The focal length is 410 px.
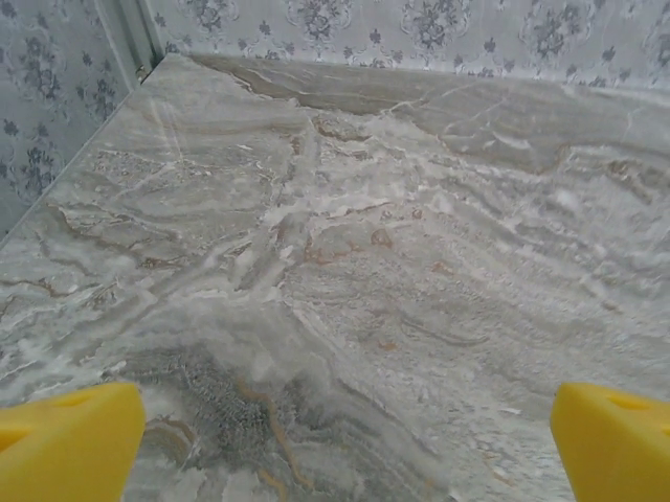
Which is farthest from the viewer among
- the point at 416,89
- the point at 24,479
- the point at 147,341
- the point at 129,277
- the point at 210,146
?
the point at 416,89

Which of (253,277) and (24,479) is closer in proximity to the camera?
(24,479)

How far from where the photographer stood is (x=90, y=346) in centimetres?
21.5

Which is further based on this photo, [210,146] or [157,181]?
[210,146]

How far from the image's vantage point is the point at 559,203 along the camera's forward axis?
290mm

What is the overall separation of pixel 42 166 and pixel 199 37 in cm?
21.3

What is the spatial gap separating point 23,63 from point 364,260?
0.317 meters

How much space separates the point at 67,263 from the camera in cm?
25.0

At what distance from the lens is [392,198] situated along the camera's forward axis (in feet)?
0.953

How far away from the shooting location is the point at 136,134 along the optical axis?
33.5cm

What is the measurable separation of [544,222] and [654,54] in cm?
26.8

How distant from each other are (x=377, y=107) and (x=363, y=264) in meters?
0.176

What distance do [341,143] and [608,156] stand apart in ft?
0.701

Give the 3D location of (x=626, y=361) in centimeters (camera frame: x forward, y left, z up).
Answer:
(21.4, -15.1, -5.8)

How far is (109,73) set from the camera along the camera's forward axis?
422 mm

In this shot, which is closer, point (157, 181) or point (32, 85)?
point (157, 181)

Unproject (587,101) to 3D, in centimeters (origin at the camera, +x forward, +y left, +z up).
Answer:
(37.6, -22.9, 13.9)

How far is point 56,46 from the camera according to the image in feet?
1.158

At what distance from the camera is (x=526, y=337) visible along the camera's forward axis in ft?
0.730

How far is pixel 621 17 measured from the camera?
0.377m

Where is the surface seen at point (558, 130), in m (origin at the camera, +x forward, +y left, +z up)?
(0.346, -0.186, 0.103)

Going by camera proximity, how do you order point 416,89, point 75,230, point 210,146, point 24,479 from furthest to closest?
point 416,89
point 210,146
point 75,230
point 24,479

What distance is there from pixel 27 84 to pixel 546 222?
41.4cm
